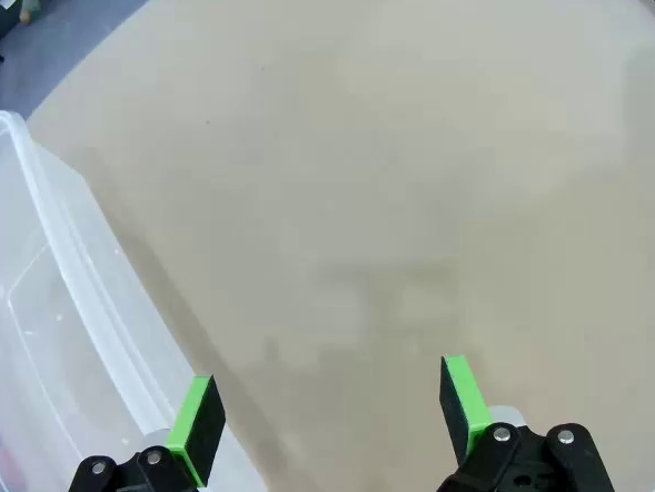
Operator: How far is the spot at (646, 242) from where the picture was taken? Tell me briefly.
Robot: 22 centimeters or so.
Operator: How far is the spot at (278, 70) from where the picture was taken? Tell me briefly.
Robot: 28 centimeters or so.
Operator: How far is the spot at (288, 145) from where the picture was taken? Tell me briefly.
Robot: 27 centimeters or so.
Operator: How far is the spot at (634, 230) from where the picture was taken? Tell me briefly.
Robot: 23 centimeters or so.
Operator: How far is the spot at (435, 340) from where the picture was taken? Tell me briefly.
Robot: 24 centimeters or so.
